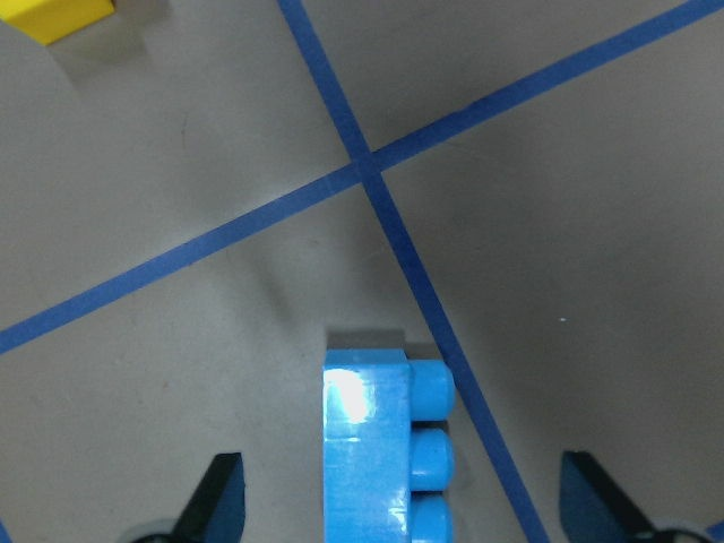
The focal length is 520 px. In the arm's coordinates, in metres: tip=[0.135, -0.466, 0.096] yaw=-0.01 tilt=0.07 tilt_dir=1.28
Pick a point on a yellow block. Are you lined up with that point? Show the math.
Yellow block: at (46, 22)
Going straight down, the gripper lands at: (393, 402)
Offset right in the picture ≈ -0.144 m
Offset up in the picture ≈ 0.165 m
Picture right, in the arm's axes = (cos(yaw), sin(yaw)) = (cos(-0.01), sin(-0.01)) = (1.000, -0.010)
Picture up, in the arm's axes = (-sin(yaw), cos(yaw)) = (0.010, 1.000)
Move = offset right * picture right + offset up * picture up = -0.144 * (1.000, -0.010) + 0.165 * (0.010, 1.000) = (-0.142, 0.166) m
Target = tip + move = (0.135, -0.466) + (-0.142, 0.166) = (-0.007, -0.300) m
Distance to move = sqrt((-0.142)^2 + 0.166^2) = 0.218 m
Lined up (within 0.02 m)? 0.218 >= 0.02, so no
